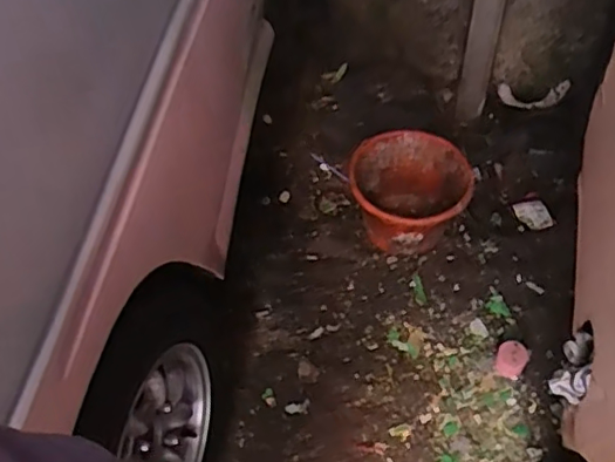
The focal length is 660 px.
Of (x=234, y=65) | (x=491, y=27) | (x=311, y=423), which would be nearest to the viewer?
(x=234, y=65)

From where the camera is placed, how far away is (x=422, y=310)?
1466 millimetres

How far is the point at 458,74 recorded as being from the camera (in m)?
1.650

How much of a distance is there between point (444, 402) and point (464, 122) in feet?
2.348

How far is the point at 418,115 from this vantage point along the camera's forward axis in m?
1.667

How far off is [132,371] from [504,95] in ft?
4.037

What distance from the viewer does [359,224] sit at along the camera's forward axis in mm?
1561

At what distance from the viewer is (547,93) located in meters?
1.686

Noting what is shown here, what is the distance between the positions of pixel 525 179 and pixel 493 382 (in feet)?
1.760

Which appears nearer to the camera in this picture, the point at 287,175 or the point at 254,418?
the point at 254,418

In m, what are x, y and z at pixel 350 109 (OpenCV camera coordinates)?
(0.110, -0.307, 1.676)

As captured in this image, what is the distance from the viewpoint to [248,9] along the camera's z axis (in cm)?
116.9

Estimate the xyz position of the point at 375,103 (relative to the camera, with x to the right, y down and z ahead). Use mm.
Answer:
(172, -321, 1672)

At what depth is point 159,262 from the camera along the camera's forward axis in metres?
0.941

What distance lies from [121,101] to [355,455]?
827 mm

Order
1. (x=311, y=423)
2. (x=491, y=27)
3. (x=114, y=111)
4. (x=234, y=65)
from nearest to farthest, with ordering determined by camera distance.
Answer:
(x=114, y=111) → (x=234, y=65) → (x=311, y=423) → (x=491, y=27)

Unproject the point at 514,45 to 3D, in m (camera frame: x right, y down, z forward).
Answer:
(0.503, -0.451, 1.593)

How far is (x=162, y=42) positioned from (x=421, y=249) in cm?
84.5

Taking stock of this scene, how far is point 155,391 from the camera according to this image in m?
1.057

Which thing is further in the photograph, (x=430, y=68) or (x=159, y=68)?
(x=430, y=68)

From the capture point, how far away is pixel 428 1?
156.5 cm

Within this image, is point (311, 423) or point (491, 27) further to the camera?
point (491, 27)

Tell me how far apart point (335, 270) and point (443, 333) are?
0.925 feet
